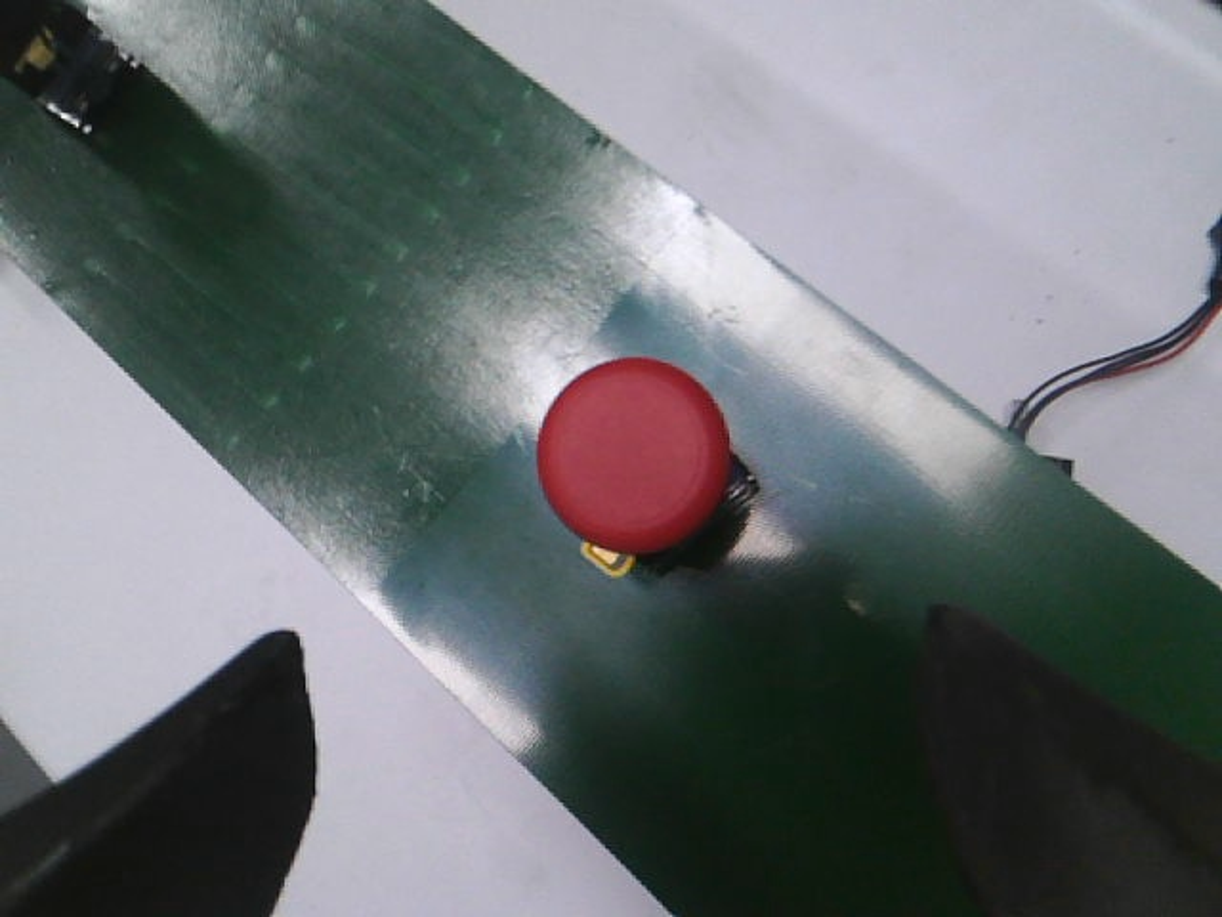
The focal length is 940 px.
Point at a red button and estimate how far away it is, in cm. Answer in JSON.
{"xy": [634, 440], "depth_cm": 16.5}
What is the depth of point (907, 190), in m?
0.323
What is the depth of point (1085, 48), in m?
0.321
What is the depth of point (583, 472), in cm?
16.6
